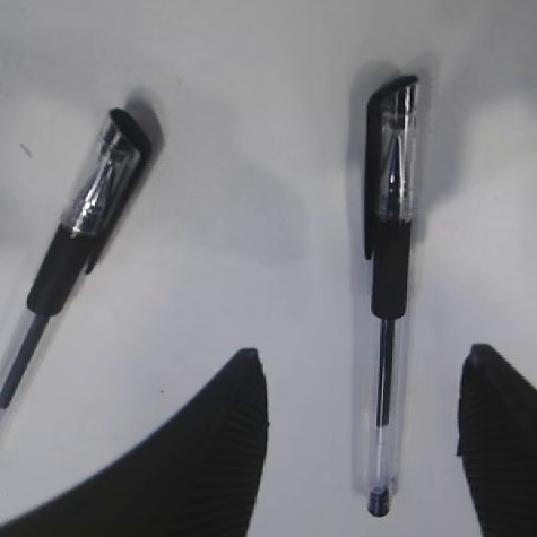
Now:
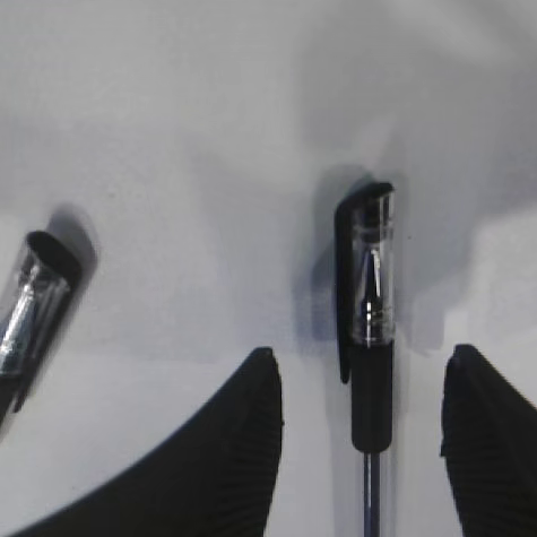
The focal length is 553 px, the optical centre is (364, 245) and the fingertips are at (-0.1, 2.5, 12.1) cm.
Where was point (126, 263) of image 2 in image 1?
[189, 144]
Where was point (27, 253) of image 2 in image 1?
[109, 124]
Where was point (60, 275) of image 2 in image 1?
[135, 147]
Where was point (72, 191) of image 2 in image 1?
[147, 75]
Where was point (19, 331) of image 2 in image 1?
[99, 194]
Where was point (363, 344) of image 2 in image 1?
[386, 221]
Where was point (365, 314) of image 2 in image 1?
[389, 193]
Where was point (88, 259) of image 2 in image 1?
[157, 140]
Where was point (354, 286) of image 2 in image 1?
[381, 168]
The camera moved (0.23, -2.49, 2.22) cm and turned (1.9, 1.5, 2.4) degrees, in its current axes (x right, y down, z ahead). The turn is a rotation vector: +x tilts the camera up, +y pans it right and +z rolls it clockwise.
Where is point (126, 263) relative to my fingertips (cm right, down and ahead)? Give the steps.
Same point in image 1: (189, 144)
Lens distortion: small
Corrected for the turn = (189, 144) rotated by (-1.9, -1.5, -2.4) degrees = (170, 170)
Parallax in y = 170 - 263 = -93 px
Pixels from centre = 170 - 245 = -75 px
Depth = (focal length * move down - pixels from centre * move ahead) / parallax = (553 * (-2.49) - (-75) * 2.22) / (-93) = (-1376.97 - (-166.5)) / (-93) = -1210.47 / (-93) = 13.0 cm
Right of the camera = (x - centre x) * depth / focal length = (126 - 364) * 13.0 / 553 = -5.6 cm
Down from the camera = (y - centre y) * depth / focal length = (263 - 245) * 13.0 / 553 = 0.4 cm
From the fingertips = (right, down, depth) - fingertips = (-5.6, 0.4, 13.0) - (-0.1, 2.5, 12.1) = (-5.5, -2.1, 0.9) cm
Between the fingers? no
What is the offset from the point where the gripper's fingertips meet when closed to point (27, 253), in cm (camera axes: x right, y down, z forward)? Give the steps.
Same point in image 1: (109, 124)
Lens distortion: small
Corrected for the turn = (109, 124) rotated by (-1.9, -1.5, -2.4) degrees = (88, 153)
Parallax in y = 153 - 253 = -100 px
Pixels from centre = 153 - 245 = -92 px
Depth = (focal length * move down - pixels from centre * move ahead) / parallax = (553 * (-2.49) - (-92) * 2.22) / (-100) = (-1376.97 - (-204.24)) / (-100) = -1172.73 / (-100) = 11.7 cm
Right of the camera = (x - centre x) * depth / focal length = (27 - 364) * 11.7 / 553 = -7.1 cm
Down from the camera = (y - centre y) * depth / focal length = (253 - 245) * 11.7 / 553 = 0.2 cm
From the fingertips = (right, down, depth) - fingertips = (-7.1, 0.2, 11.7) - (-0.1, 2.5, 12.1) = (-7.0, -2.3, -0.4) cm
Between the fingers? no
